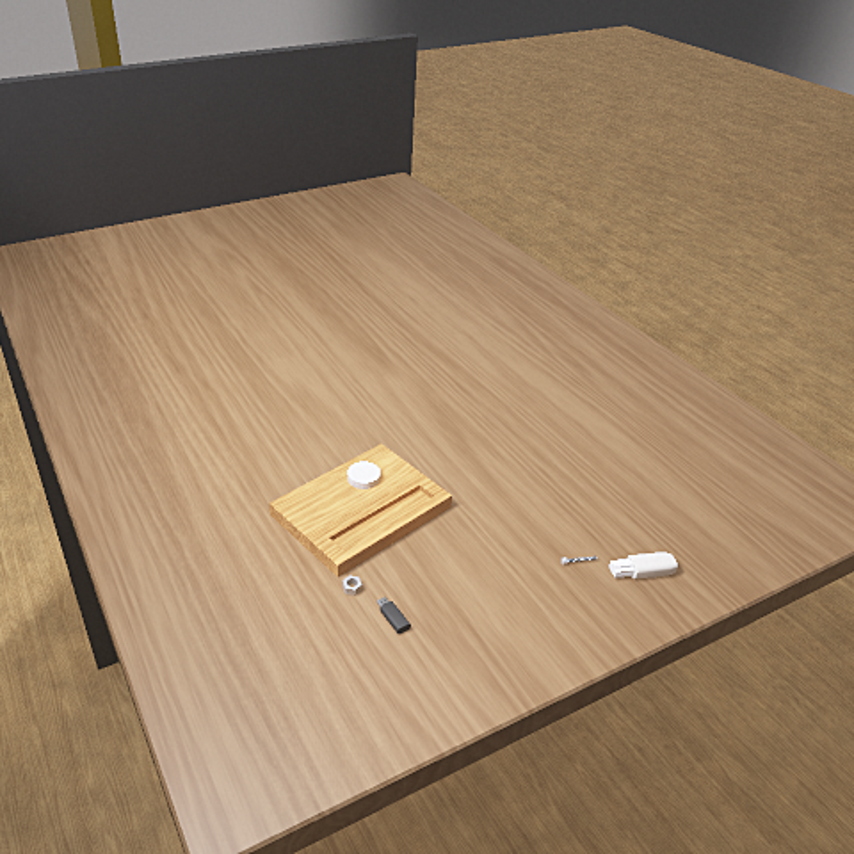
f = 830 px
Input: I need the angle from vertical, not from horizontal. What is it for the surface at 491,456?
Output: About 90 deg
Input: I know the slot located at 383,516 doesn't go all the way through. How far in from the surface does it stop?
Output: About 0.6 cm
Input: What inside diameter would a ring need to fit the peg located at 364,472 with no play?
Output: About 2.7 cm
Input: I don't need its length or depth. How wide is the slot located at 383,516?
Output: About 1.8 cm
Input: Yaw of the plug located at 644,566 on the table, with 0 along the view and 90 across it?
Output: About 76 deg
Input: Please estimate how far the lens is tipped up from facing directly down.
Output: About 52 deg
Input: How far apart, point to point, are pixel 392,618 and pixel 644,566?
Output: About 19.8 cm
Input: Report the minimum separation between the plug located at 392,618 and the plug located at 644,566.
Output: About 16.4 cm
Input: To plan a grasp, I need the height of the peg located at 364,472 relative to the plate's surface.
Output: About 0.7 cm
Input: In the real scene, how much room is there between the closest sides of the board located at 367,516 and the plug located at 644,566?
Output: About 13.5 cm
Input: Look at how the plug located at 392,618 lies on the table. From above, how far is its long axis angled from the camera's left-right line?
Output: About 56 deg
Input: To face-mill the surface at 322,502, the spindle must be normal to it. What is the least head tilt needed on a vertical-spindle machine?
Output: About 0 deg
